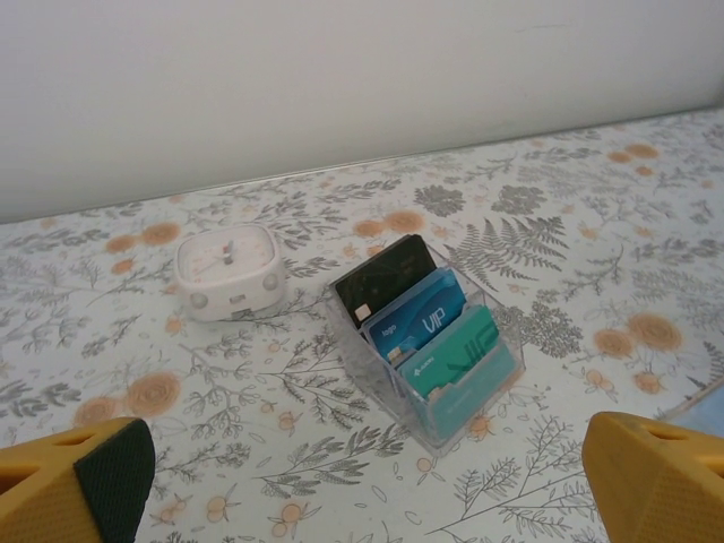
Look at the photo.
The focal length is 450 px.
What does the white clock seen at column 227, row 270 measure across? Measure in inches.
3.3 in

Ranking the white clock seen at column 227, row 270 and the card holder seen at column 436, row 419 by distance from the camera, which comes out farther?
the white clock

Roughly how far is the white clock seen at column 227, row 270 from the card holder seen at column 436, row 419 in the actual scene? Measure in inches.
8.4 in

